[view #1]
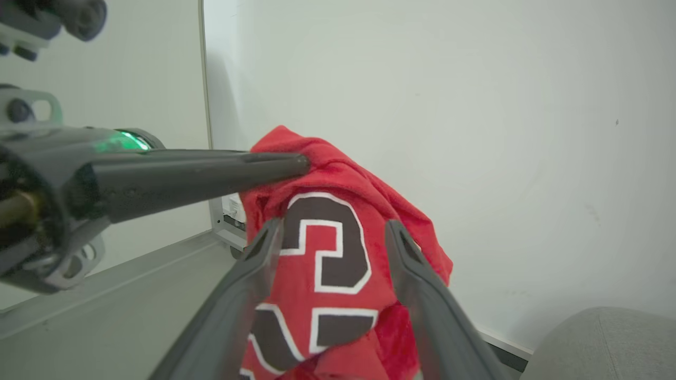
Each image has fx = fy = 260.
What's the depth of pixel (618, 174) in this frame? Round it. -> 0.42 m
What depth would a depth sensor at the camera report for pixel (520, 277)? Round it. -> 0.56 m
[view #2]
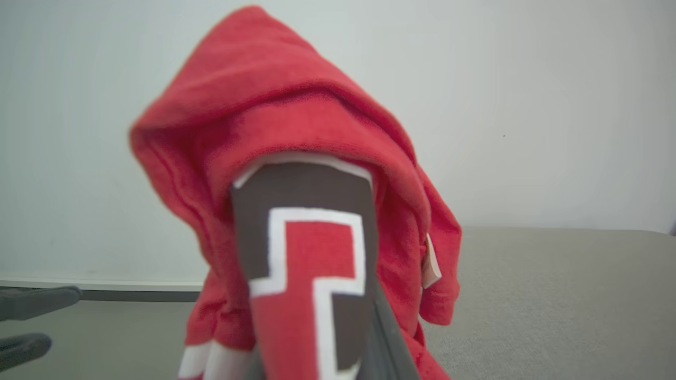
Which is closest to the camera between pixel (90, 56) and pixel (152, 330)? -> Pixel (90, 56)
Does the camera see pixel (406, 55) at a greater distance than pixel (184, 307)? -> Nope
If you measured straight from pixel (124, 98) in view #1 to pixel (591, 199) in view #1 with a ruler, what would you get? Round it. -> 1.08 m
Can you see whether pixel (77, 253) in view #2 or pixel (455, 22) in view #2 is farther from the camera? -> Pixel (77, 253) in view #2
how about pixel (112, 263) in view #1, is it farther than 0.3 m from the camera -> Yep
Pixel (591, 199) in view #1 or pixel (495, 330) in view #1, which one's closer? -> Pixel (591, 199) in view #1
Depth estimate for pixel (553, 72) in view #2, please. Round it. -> 0.60 m
